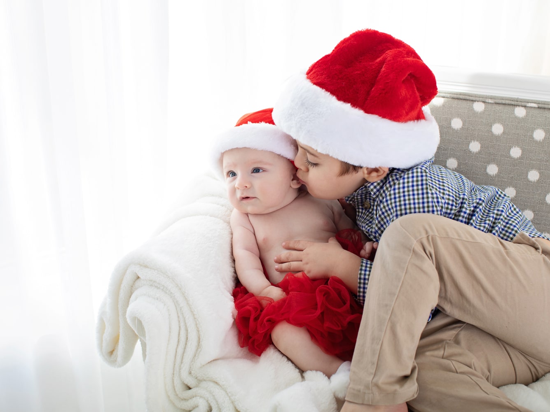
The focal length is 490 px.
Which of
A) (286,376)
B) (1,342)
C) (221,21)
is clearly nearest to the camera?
(286,376)

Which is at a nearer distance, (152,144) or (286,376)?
(286,376)

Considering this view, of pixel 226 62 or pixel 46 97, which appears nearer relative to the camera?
pixel 46 97

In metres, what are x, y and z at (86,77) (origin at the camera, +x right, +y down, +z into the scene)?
(-0.44, -0.30, 1.15)

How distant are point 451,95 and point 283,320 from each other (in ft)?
2.43

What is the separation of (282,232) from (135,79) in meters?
0.55

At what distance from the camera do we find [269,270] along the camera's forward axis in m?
1.15

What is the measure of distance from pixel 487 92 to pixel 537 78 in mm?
122

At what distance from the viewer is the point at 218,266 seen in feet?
3.44

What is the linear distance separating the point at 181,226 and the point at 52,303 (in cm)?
43

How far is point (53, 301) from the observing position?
4.04ft

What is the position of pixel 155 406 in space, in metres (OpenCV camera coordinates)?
(-0.23, 0.38, 0.92)

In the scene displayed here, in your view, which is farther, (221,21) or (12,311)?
(221,21)

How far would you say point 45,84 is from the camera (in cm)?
108

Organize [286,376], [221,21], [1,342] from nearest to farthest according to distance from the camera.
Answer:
[286,376]
[1,342]
[221,21]

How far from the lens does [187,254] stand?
3.30 feet

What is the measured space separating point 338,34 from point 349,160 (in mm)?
758

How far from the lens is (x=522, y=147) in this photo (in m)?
1.21

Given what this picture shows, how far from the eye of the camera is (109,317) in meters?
0.98

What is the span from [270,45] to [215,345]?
3.24 ft

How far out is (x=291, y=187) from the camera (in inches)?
46.8

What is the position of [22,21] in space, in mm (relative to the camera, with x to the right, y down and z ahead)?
(-540, -394, 1036)

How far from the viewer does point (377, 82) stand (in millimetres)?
930
